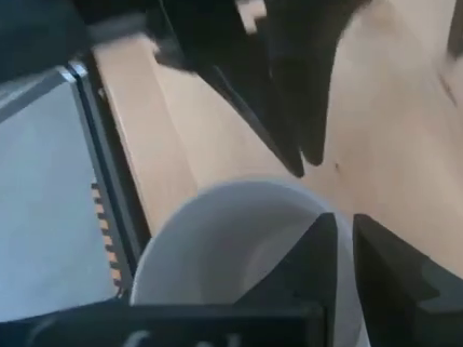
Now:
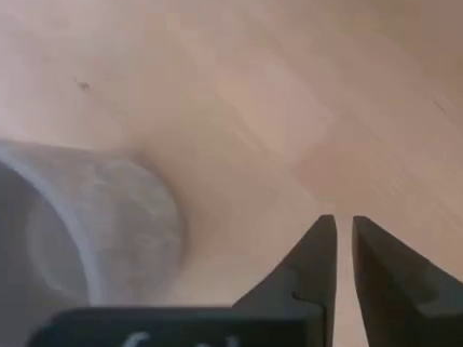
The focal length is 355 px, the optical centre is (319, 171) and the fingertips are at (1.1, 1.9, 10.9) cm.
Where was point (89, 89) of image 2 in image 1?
[338, 168]
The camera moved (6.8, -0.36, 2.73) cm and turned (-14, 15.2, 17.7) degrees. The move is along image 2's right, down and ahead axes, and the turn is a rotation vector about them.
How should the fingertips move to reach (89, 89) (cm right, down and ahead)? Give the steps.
Match in image 1: (338, 168)
Lens distortion: small
With the camera's turn undone = (338, 168) rotated by (14, -15.2, -17.7) degrees = (227, 88)
Disparity in x = 227 − 89 = 138 px
Pixels from centre = 227 − 319 = -92 px
Depth = (focal length × move right − pixels from centre × move ahead) ÷ disparity = (355 × 6.8 − (-92) × 2.73) ÷ 138 = (2414 − (-251.16)) ÷ 138 = 2665.16 ÷ 138 = 19.3 cm
Right of the camera ≈ -12.7 cm
Down from the camera ≈ -4.5 cm
Offset = (right, down, depth) − fingertips = (-12.7, -4.5, 19.3) − (1.1, 1.9, 10.9) = (-13.8, -6.4, 8.4) cm
Between the fingers? no
